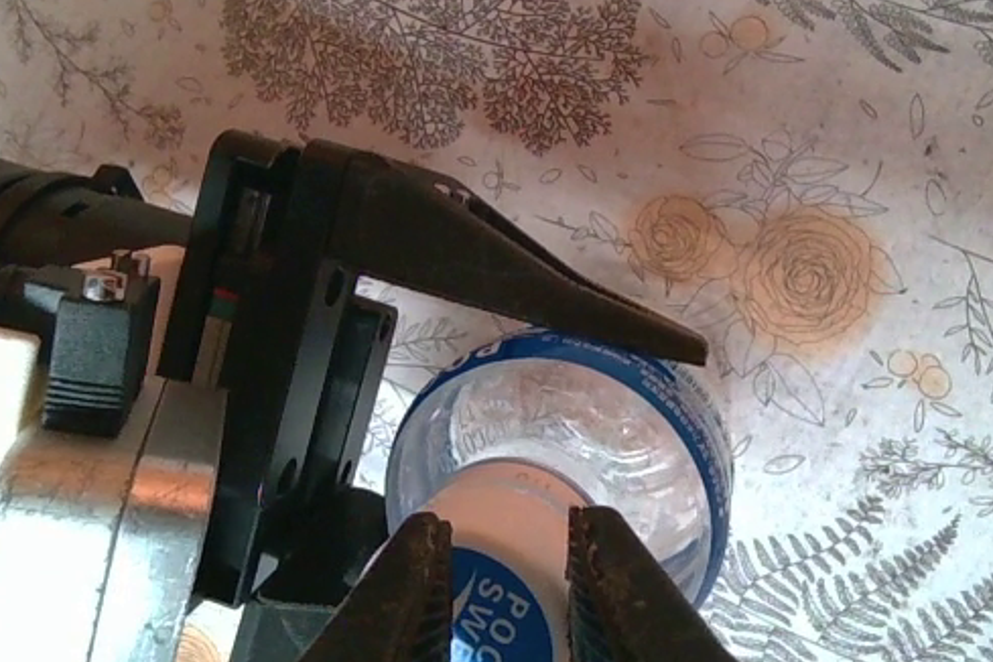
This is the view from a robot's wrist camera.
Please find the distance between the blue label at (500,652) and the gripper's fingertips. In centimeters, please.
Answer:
It's 1.2 centimeters.
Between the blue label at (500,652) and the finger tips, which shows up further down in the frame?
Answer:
In the frame, the blue label at (500,652) appears further down.
